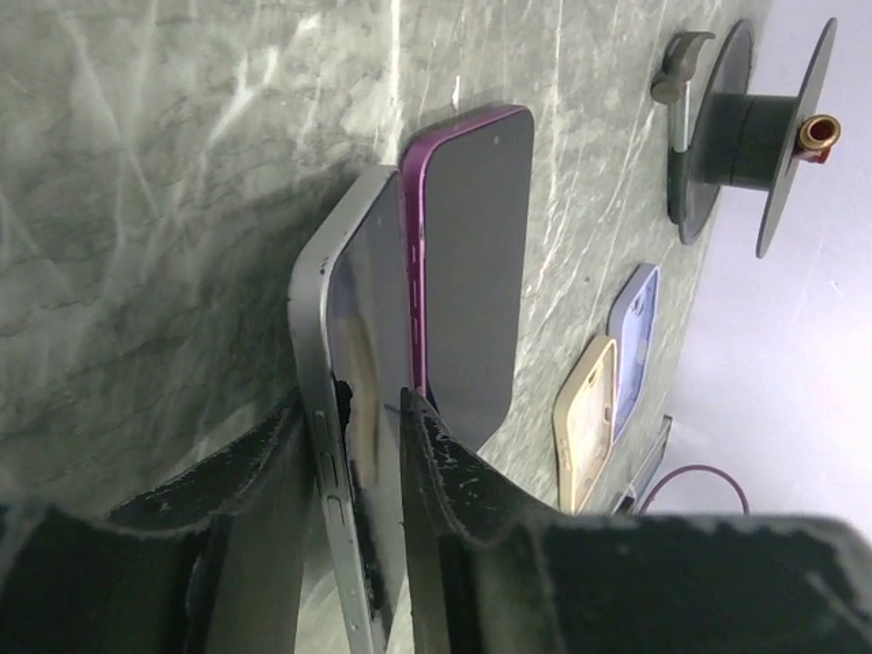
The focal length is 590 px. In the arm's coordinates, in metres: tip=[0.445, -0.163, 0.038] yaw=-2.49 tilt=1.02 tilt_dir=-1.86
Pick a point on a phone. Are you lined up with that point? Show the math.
Phone: pixel (348, 282)
Spot straight below the gripper: (360, 399)
Gap right in the image ~ -0.008 m
Gap up in the image ~ 0.034 m
Image right, in the arm's axes = (cos(yaw), sin(yaw)) = (cos(-2.49), sin(-2.49)) = (-0.795, -0.606)
Image up, in the arm's axes = (-sin(yaw), cos(yaw)) = (0.606, -0.795)
Move = gap right * image right + gap up * image up = -0.008 * (-0.795, -0.606) + 0.034 * (0.606, -0.795) = (0.027, -0.022) m
Target = tip + move = (0.445, -0.163) + (0.027, -0.022) = (0.472, -0.185) m
Distance to move = sqrt(0.027**2 + (-0.022)**2) = 0.035 m
Lined up (within 0.02 m)? 0.035 >= 0.02, so no
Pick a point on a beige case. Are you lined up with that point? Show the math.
Beige case: pixel (575, 463)
Spot straight below the gripper: (360, 399)
Gap right in the image ~ 0.258 m
Gap up in the image ~ -0.159 m
Image right, in the arm's axes = (cos(yaw), sin(yaw)) = (cos(-2.49), sin(-2.49)) = (-0.795, -0.606)
Image up, in the arm's axes = (-sin(yaw), cos(yaw)) = (0.606, -0.795)
Move = gap right * image right + gap up * image up = 0.258 * (-0.795, -0.606) + (-0.159) * (0.606, -0.795) = (-0.301, -0.030) m
Target = tip + move = (0.445, -0.163) + (-0.301, -0.030) = (0.144, -0.193) m
Distance to move = sqrt((-0.301)**2 + (-0.030)**2) = 0.302 m
Lined up (within 0.02 m)? 0.302 >= 0.02, so no
